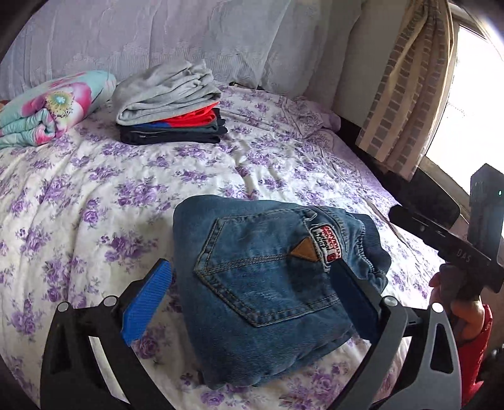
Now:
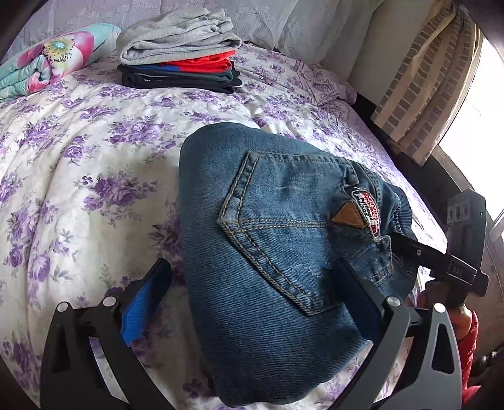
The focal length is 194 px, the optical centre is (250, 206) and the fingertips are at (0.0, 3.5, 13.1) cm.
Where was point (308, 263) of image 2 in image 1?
[261, 289]
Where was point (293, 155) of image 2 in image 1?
[252, 215]
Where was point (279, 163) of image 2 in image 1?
[241, 223]
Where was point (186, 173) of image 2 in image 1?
[177, 238]
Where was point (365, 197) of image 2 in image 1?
[323, 231]
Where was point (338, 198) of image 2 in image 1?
[299, 232]
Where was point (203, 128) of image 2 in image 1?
[187, 201]
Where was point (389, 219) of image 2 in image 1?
[353, 243]
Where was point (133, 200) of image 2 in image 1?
[141, 254]
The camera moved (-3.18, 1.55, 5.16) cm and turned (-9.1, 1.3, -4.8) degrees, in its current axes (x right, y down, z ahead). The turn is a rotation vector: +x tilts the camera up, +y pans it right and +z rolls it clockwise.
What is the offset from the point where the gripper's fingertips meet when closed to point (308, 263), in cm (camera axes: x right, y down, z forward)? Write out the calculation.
Same point in image 1: (261, 289)
Lens distortion: too large to triangulate
Depth ≈ 9.1 cm
Right of the camera ≈ 2.9 cm
Down from the camera ≈ 2.8 cm
Offset = (right, down, depth) − fingertips = (2.9, 2.8, 9.1) − (0.0, 3.5, 13.1) = (2.9, -0.7, -4.0) cm
If I closed now, would that point be between the fingertips? maybe
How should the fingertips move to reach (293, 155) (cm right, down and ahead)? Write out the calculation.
Same point in image 1: (252, 215)
Lens distortion: small
Corrected for the turn = (252, 215) rotated by (9.1, -1.3, 4.8) degrees = (248, 184)
Parallax in x = 248 − 293 = -45 px
Pixels from centre = 248 − 250 = -2 px
Depth = (focal length × move right − pixels from centre × move ahead) ÷ parallax = (194 × (-3.18) − (-2) × 5.16) ÷ (-45) = (-616.92 − (-10.32)) ÷ (-45) = -606.6 ÷ (-45) = 13.5 cm
Right of the camera ≈ 3.1 cm
Down from the camera ≈ -3.7 cm
Offset = (right, down, depth) − fingertips = (3.1, -3.7, 13.5) − (0.0, 3.5, 13.1) = (3.1, -7.2, 0.4) cm
If I closed now, would that point be between the fingertips? no
